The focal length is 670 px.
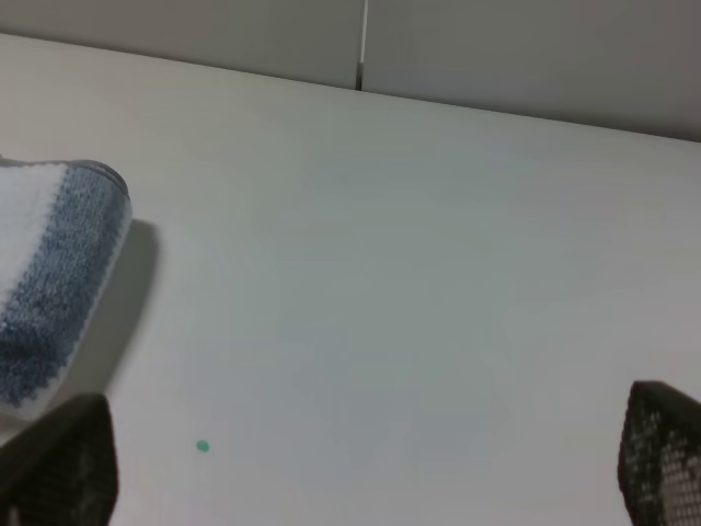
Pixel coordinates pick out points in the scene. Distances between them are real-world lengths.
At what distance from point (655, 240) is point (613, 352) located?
133 millimetres

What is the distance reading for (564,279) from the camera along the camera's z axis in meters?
0.507

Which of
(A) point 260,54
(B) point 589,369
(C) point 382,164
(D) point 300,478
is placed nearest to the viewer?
(D) point 300,478

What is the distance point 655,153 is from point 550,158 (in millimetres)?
105

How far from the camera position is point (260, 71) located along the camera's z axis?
72.3 cm

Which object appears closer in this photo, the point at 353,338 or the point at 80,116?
the point at 353,338

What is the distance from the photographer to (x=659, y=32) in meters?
0.630

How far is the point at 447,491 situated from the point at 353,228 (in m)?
0.220

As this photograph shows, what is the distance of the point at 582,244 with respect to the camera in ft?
1.758

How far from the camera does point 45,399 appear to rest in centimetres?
38.5

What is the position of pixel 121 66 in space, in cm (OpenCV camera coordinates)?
(-22.9, -19.6, 66.6)

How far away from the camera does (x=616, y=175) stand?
0.603 m

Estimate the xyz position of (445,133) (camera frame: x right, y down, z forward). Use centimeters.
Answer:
(8.7, -12.4, 63.3)

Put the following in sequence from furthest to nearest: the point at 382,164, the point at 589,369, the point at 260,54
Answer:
the point at 260,54 → the point at 382,164 → the point at 589,369

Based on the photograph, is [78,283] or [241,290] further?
[241,290]

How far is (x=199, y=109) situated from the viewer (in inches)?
24.73

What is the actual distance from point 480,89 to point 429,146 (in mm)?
129

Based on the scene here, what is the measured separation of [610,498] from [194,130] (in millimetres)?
442

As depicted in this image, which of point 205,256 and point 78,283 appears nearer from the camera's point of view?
point 78,283

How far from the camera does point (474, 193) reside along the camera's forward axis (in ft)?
1.877

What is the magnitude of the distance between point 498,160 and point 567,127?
0.327ft

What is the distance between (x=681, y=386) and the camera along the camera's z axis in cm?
44.8

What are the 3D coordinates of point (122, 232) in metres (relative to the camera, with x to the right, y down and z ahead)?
(-0.151, -0.021, 0.440)
